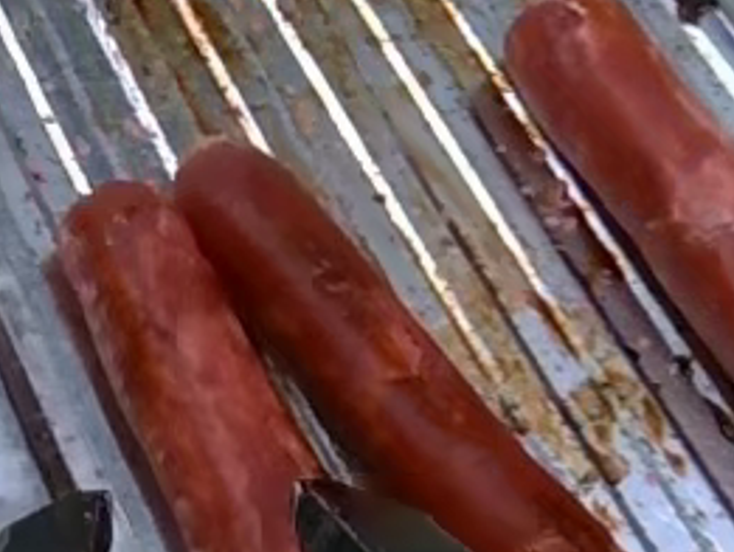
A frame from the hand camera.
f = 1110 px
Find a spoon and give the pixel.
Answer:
Not in frame.
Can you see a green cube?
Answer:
No.
